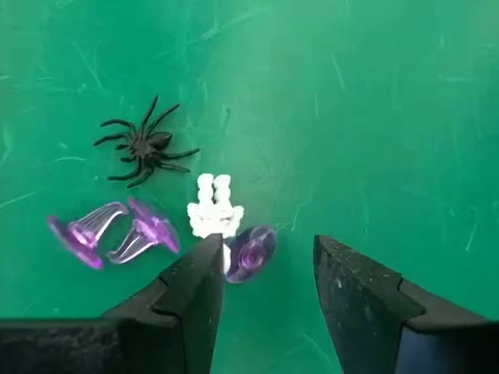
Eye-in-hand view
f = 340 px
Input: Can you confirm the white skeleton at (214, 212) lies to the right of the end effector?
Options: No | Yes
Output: No
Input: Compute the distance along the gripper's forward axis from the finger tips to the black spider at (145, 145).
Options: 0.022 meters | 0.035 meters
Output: 0.022 meters
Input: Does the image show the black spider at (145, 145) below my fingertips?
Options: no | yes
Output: no
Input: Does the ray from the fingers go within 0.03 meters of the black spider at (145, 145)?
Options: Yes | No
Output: No
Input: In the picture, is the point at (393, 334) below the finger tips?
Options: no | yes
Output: yes
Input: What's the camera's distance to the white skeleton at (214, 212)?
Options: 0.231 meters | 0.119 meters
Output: 0.119 meters
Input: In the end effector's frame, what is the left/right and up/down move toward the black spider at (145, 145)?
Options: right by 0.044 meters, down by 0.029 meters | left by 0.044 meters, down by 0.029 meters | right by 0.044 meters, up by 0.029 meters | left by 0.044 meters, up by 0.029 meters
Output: left by 0.044 meters, up by 0.029 meters
